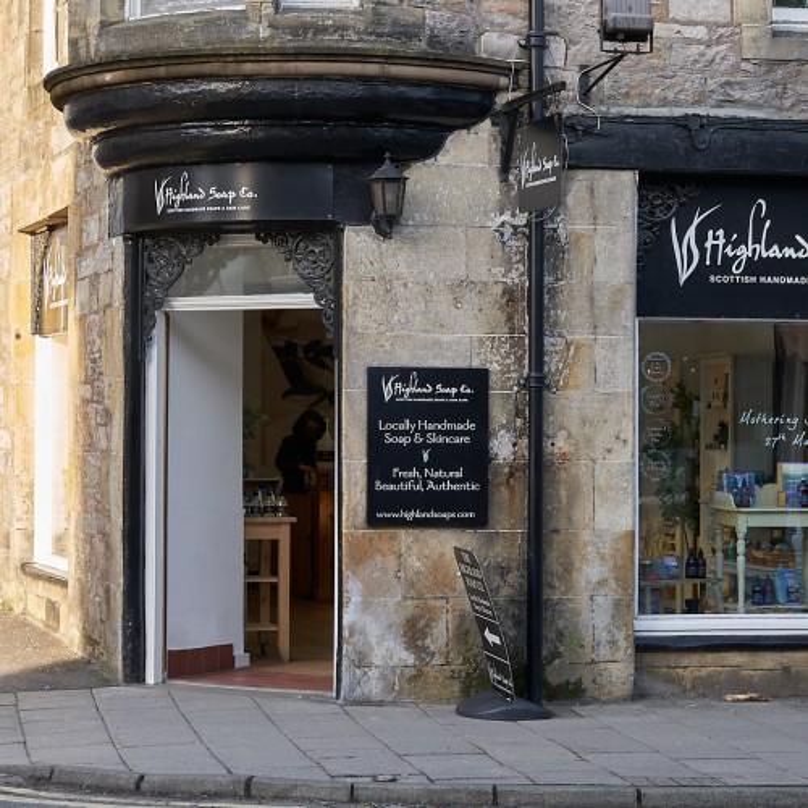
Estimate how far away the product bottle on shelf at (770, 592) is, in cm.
1300.8
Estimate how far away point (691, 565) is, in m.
12.91
